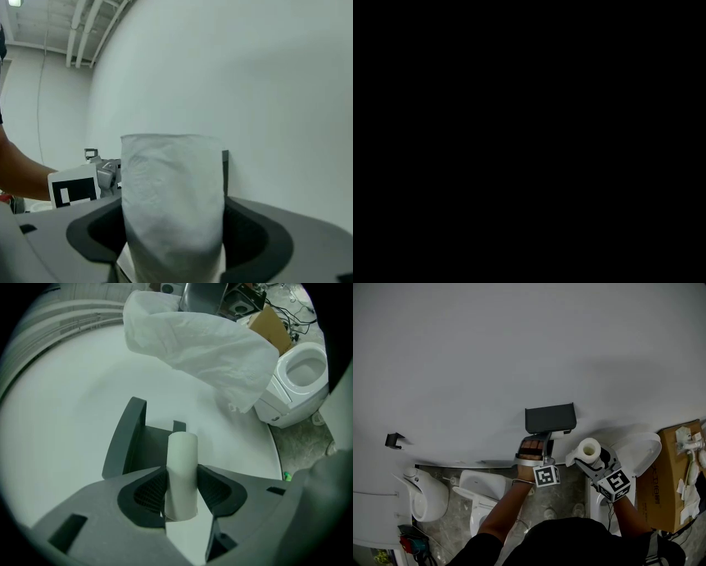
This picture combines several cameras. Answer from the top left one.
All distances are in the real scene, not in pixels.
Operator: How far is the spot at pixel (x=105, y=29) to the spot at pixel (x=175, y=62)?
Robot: Approximately 1974 mm
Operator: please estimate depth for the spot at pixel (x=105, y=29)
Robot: Approximately 1271 mm
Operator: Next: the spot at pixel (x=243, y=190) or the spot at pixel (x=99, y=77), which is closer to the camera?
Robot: The spot at pixel (x=243, y=190)
